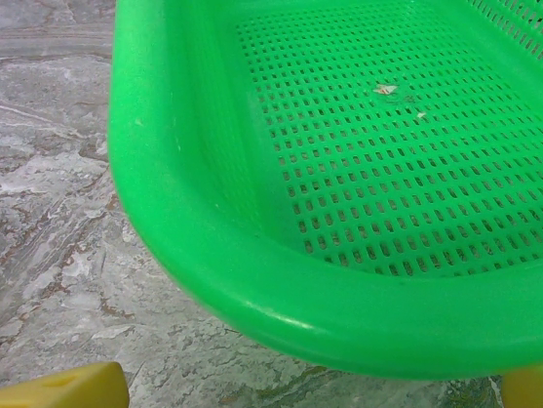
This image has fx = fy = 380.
- the basket at (380,183) lateral side vs the fingertips: right
- remaining TCP advance to the basket at (380,183): 12 cm
- vertical aim offset for the basket at (380,183), gripper frame: 1 cm up
